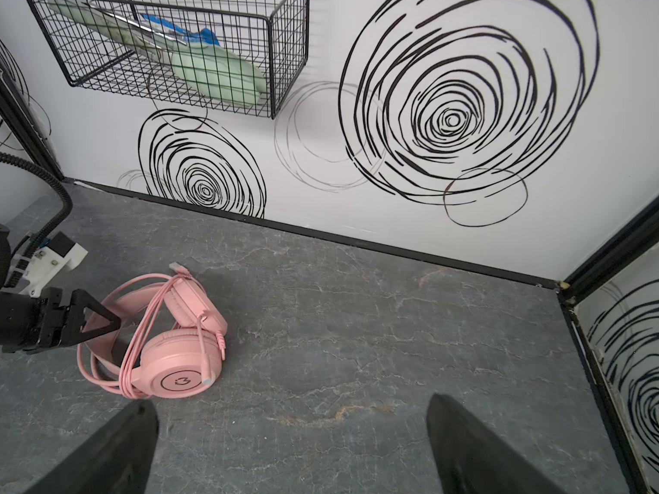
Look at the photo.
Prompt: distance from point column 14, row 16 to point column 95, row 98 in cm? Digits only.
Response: 16.5

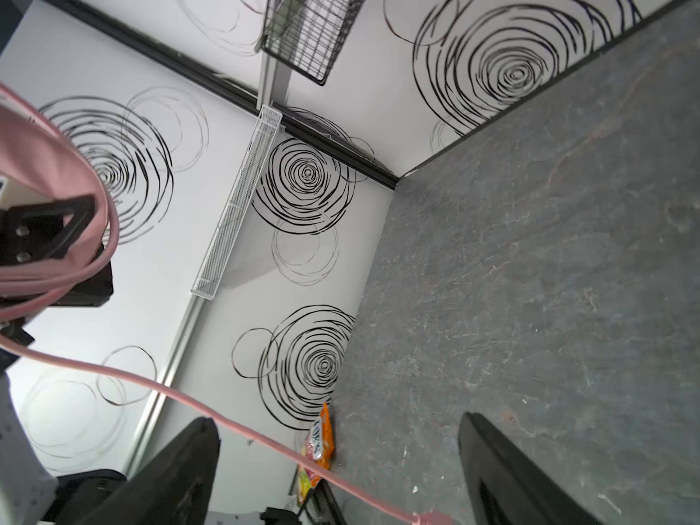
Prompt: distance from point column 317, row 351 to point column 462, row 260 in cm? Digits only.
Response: 48.6

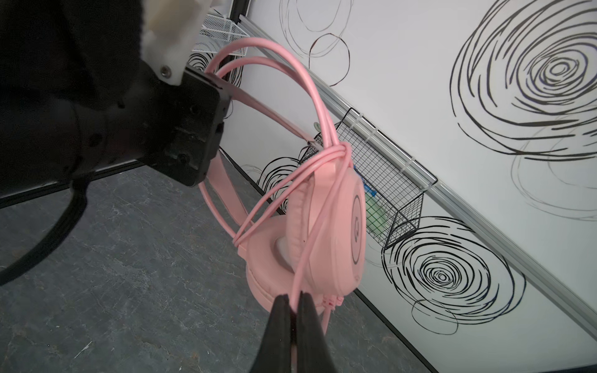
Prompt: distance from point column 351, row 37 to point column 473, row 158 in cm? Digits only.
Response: 37.9

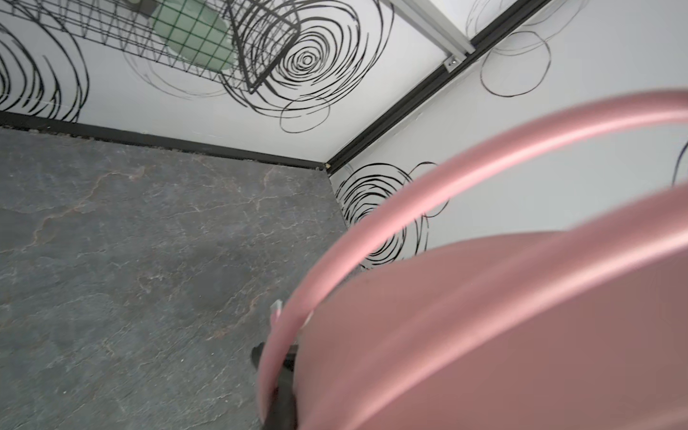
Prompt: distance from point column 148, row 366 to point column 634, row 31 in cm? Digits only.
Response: 87.5

